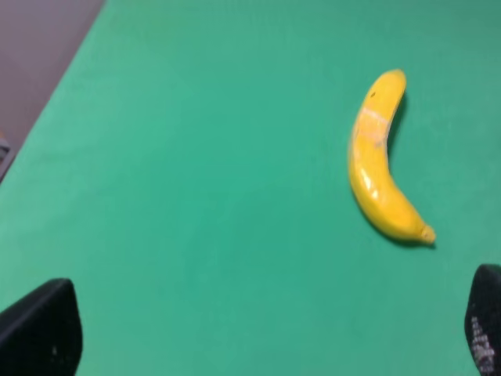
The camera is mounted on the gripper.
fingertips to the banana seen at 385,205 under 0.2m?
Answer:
no
